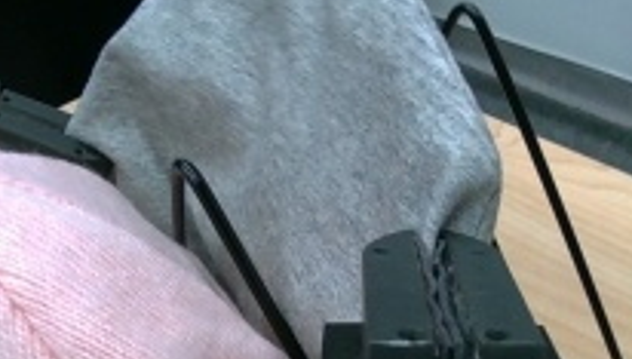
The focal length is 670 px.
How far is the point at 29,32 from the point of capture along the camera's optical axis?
1370 millimetres

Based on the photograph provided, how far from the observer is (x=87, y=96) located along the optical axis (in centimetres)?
23.1

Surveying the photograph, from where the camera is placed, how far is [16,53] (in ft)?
4.467

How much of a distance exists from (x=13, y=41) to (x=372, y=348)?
4.684ft

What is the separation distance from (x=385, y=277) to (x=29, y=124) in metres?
0.172

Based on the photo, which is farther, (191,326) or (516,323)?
(191,326)

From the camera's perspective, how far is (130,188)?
223 millimetres

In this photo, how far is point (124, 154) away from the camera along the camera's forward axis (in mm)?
224

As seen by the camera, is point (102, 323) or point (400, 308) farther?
point (102, 323)

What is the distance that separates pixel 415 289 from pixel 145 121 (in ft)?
0.472

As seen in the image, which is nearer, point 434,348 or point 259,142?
point 434,348

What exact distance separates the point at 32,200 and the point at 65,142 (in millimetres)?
112

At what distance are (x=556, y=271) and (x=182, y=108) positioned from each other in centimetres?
21.9

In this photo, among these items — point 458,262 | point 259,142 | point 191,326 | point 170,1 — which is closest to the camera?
point 458,262

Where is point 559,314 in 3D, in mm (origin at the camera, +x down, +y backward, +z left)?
(65, -311, -119)

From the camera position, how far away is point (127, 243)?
0.421 feet

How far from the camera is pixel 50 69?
1427 mm

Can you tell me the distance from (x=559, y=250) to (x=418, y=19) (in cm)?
22.7

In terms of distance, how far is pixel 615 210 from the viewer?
361 mm

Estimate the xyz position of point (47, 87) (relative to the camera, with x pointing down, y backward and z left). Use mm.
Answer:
(-185, -1436, 545)

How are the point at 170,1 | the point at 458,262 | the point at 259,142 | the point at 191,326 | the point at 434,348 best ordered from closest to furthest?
the point at 434,348 → the point at 458,262 → the point at 191,326 → the point at 259,142 → the point at 170,1

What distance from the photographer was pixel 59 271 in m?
0.111

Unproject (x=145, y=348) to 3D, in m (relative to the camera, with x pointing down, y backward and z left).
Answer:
(0.028, -0.109, 0.028)
